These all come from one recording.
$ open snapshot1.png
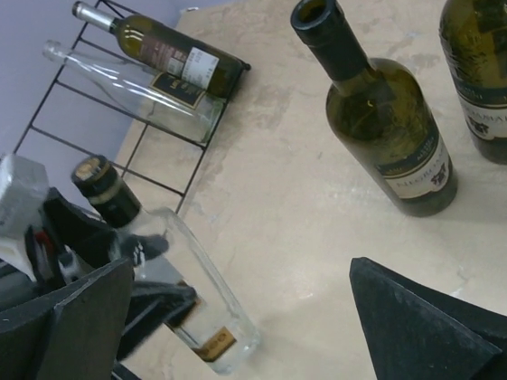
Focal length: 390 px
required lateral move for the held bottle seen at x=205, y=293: left
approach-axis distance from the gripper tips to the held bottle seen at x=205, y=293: 0.099 m
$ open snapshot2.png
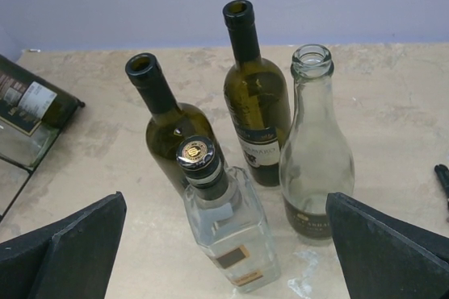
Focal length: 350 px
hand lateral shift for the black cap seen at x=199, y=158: left by 0.019 m
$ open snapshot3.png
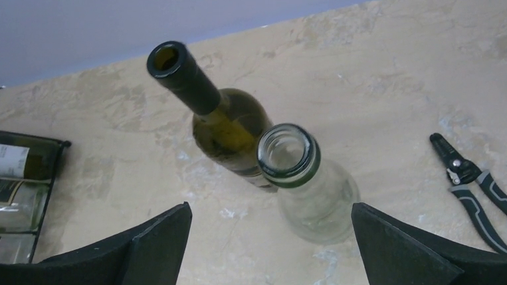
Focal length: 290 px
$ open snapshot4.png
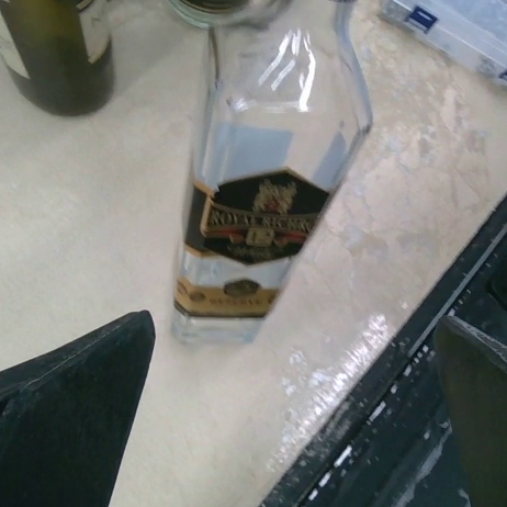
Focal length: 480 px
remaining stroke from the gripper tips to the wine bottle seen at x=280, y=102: 0.073 m
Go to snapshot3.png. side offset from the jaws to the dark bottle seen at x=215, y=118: left by 0.046 m
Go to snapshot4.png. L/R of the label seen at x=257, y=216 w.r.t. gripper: left
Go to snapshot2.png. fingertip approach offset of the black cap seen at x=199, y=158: 0.078 m
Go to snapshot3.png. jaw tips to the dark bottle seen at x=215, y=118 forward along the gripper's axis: 0.104 m
